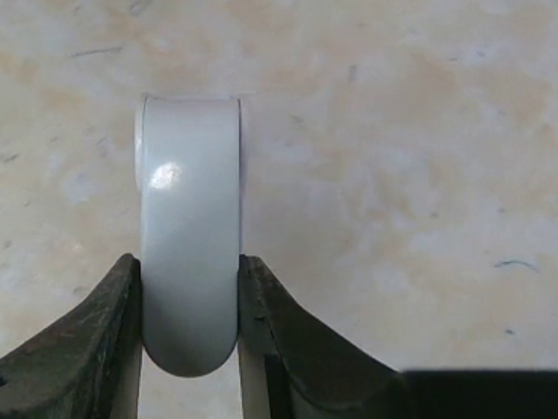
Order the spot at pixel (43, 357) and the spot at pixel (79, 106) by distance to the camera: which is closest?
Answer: spot at pixel (43, 357)
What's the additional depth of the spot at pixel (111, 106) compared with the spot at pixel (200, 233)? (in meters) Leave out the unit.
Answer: 0.10
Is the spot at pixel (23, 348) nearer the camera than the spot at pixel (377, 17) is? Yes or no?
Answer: Yes
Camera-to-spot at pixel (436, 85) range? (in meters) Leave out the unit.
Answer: 0.25
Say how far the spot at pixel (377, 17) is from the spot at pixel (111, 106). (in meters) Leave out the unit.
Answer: 0.12
